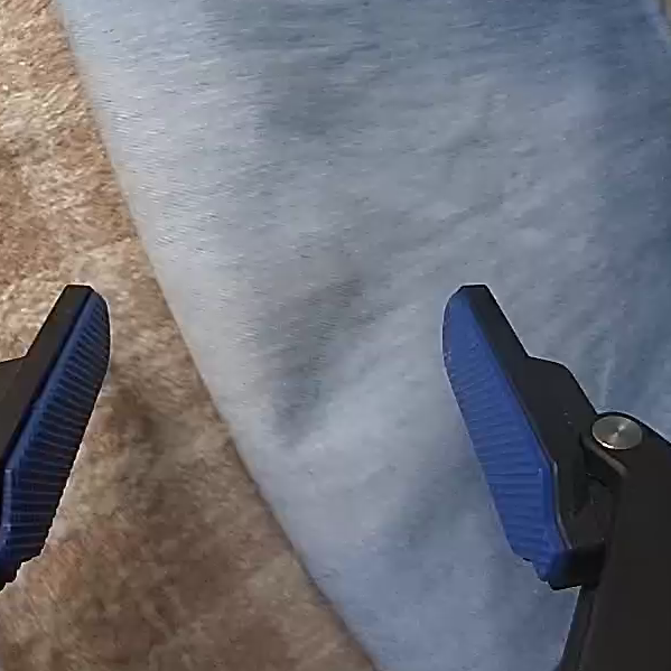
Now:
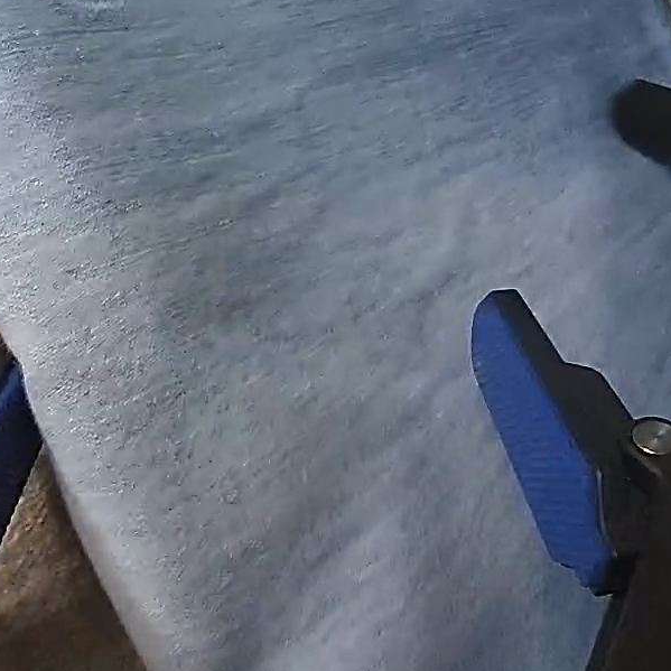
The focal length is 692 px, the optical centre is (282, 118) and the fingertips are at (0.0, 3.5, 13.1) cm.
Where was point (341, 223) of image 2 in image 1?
[390, 88]
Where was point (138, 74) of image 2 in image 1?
out of view
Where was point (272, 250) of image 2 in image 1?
[340, 94]
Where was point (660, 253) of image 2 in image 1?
[645, 167]
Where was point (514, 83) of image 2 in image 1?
[524, 17]
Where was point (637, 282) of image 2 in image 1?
[628, 186]
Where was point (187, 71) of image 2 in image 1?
out of view
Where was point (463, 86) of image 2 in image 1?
[484, 11]
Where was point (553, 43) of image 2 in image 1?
out of view
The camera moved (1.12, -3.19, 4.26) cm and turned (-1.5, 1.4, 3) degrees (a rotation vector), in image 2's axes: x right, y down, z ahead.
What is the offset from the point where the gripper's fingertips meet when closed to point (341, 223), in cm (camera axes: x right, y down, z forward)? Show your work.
Match in image 1: (390, 88)
Lens distortion: small
With the camera's turn undone = (390, 88) rotated by (1.5, -1.4, -3) degrees = (371, 65)
Disparity in y = 65 − 223 = -158 px
Pixels from centre = 65 − 118 = -53 px
Depth = (focal length × move down − pixels from centre × move ahead) ÷ disparity = (692 × (-3.19) − (-53) × 4.26) ÷ (-158) = (-2207.48 − (-225.78)) ÷ (-158) = -1981.7 ÷ (-158) = 12.5 cm
Right of the camera = (x − centre x) × depth ÷ focal length = (341 − 282) × 12.5 ÷ 692 = 1.1 cm
Down from the camera = (y − centre y) × depth ÷ focal length = (223 − 118) × 12.5 ÷ 692 = 1.9 cm
From the fingertips = (right, down, depth) − fingertips = (1.1, 1.9, 12.5) − (0.0, 3.5, 13.1) = (1.1, -1.6, -0.6) cm
Is that point where the fingertips would close? maybe
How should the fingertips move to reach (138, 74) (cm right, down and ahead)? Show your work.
Match in image 1: out of view, so can't triangulate
Estimated depth ≈ 11.1 cm
Right of the camera = (x − centre x) × depth ÷ focal length = (138 − 282) × 11.1 ÷ 692 = -2.3 cm
Down from the camera = (y − centre y) × depth ÷ focal length = (74 − 118) × 11.1 ÷ 692 = -0.7 cm
From the fingertips = (right, down, depth) − fingertips = (-2.3, -0.7, 11.1) − (0.0, 3.5, 13.1) = (-2.3, -4.2, -2.0) cm
Is that point where the fingertips would close? no
